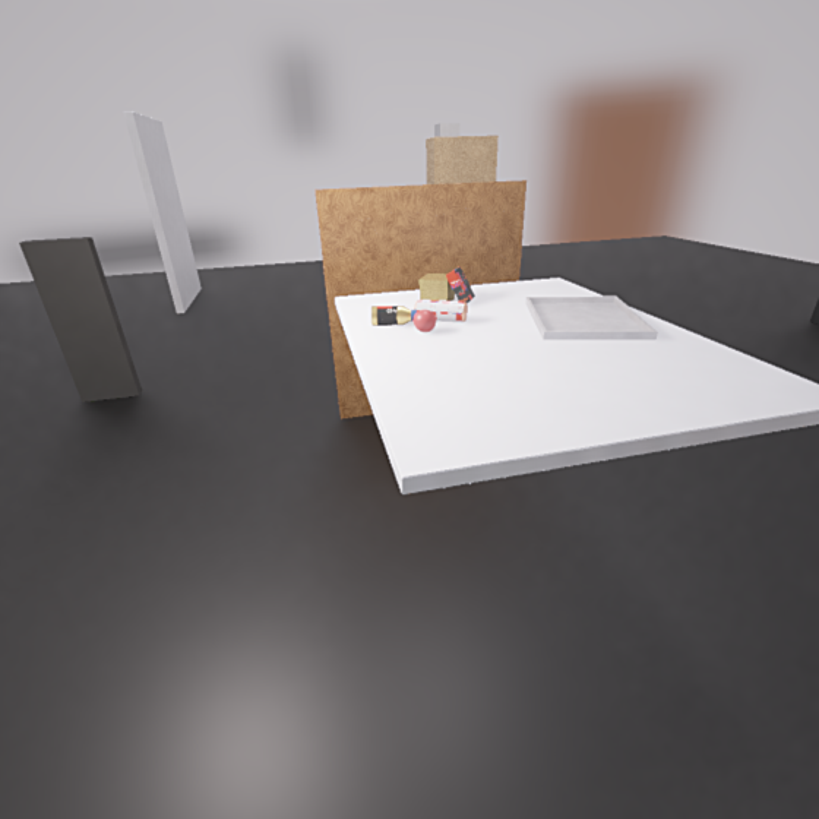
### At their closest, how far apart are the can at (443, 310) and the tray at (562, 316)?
171 mm

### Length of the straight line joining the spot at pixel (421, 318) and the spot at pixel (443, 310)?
103 mm

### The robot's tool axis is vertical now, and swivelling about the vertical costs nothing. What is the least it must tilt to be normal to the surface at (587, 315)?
0 deg

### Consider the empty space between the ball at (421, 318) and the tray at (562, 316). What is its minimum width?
250 mm

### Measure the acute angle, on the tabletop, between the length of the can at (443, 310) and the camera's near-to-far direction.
72 deg

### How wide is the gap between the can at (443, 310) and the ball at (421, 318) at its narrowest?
44 mm

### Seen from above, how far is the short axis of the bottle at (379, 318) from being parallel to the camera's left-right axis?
84 deg

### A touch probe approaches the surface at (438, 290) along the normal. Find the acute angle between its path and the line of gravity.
90 deg

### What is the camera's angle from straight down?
62 deg

